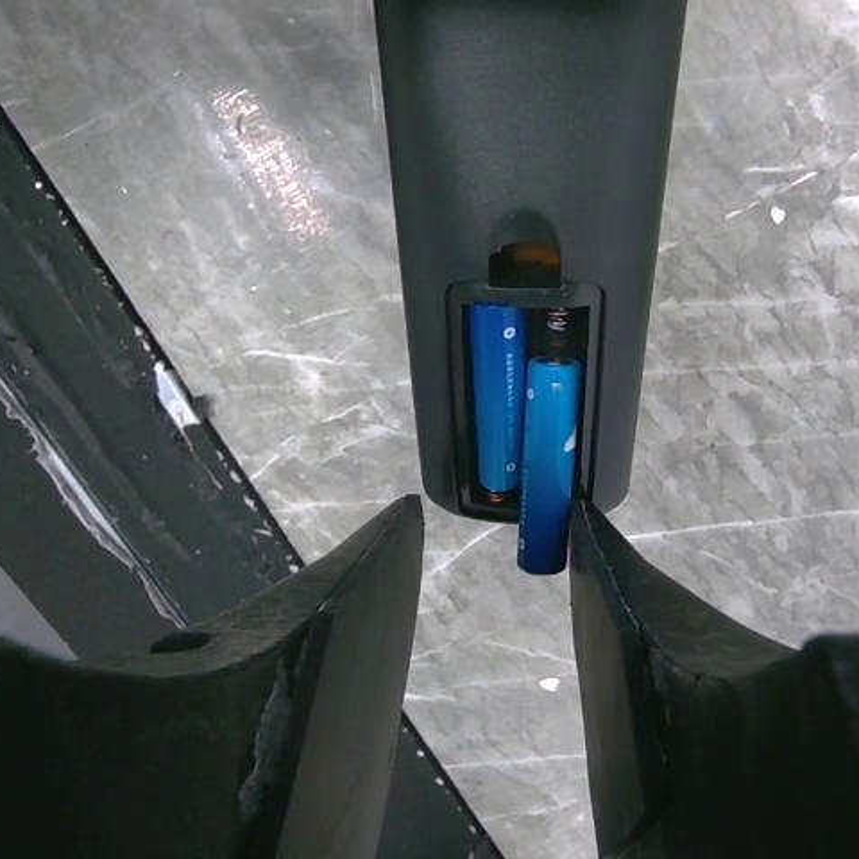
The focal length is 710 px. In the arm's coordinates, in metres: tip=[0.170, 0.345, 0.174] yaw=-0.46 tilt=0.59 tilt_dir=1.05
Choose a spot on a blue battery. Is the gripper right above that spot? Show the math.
Blue battery: pixel (552, 376)
Where the gripper would land: (490, 512)
Error right in the image ≈ 0.011 m
Error up in the image ≈ 0.034 m
Image right, in the arm's axes = (cos(yaw), sin(yaw)) = (cos(-0.46), sin(-0.46)) = (0.896, -0.444)
Image up, in the arm's axes = (-sin(yaw), cos(yaw)) = (0.444, 0.896)
Move = error right × image right + error up × image up = 0.011 × (0.896, -0.444) + 0.034 × (0.444, 0.896) = (0.025, 0.026) m
New position = tip + move = (0.170, 0.345) + (0.025, 0.026) = (0.195, 0.371) m
Distance to move = √(0.025² + 0.026²) = 0.036 m
Lined up (within 0.02 m)? 0.036 ≥ 0.02, so no
